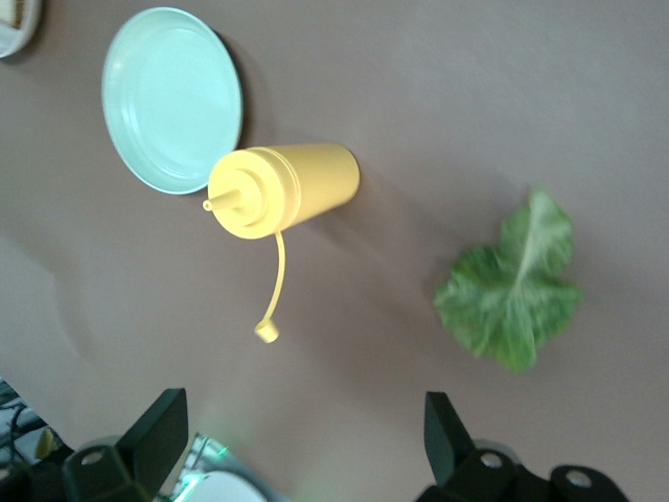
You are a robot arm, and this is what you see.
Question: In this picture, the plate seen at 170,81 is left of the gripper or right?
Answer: Left

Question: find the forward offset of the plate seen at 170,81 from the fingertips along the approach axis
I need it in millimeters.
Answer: 331 millimeters

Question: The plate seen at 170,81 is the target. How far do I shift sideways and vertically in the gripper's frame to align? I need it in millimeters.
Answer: Left by 179 millimeters; up by 222 millimeters

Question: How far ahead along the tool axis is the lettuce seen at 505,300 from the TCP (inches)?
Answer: 8.1 inches

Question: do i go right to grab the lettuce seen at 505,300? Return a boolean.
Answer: True

